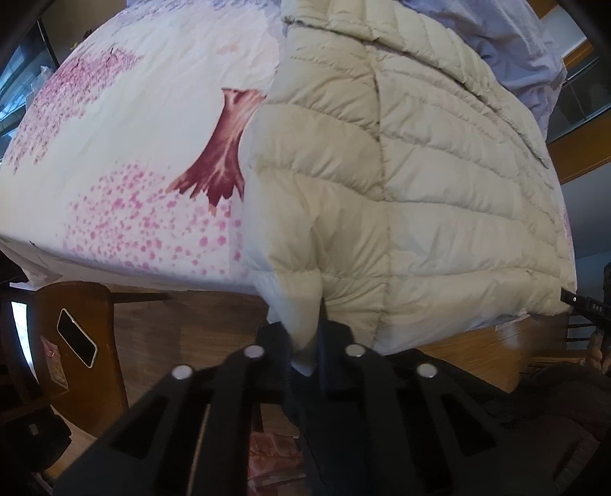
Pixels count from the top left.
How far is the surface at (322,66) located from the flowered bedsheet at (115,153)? In the real scene, the surface at (322,66) and the flowered bedsheet at (115,153) are separated by 15.8 cm, point to point.
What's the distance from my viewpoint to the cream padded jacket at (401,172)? The estimated depth of the cream padded jacket at (401,172) from the camera is 13.8 cm.
